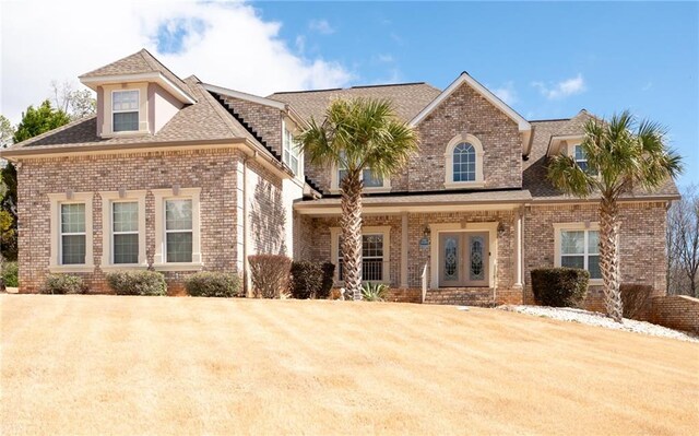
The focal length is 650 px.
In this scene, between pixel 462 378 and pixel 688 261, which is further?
pixel 688 261

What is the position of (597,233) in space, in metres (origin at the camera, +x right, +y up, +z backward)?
(8.85, -0.54, -23.25)

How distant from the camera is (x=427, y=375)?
981 centimetres

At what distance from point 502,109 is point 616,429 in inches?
669

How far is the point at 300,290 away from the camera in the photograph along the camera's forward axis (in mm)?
19391

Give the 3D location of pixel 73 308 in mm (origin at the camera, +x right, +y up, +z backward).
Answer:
(-5623, -1848, -13305)

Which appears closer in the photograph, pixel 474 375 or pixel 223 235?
pixel 474 375

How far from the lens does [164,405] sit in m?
7.89

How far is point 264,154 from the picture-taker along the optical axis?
19031 mm

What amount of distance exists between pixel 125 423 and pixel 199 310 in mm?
6483

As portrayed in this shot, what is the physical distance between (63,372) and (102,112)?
38.5ft

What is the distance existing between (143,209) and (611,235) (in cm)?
1338

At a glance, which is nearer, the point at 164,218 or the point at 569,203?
the point at 164,218

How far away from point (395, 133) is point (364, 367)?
1037 centimetres

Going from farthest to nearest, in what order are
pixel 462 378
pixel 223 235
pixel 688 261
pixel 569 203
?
pixel 688 261 > pixel 569 203 > pixel 223 235 > pixel 462 378

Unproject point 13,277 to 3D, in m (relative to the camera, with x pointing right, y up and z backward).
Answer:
(-12.67, -2.23, -24.62)

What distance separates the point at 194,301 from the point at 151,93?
690 cm

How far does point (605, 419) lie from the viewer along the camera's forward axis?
27.5 feet

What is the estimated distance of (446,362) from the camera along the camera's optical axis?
35.3ft

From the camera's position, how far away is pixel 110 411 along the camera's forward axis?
302 inches

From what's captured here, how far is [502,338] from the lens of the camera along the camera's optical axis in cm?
1350

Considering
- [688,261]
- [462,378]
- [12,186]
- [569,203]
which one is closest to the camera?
[462,378]

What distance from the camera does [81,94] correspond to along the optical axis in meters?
41.0
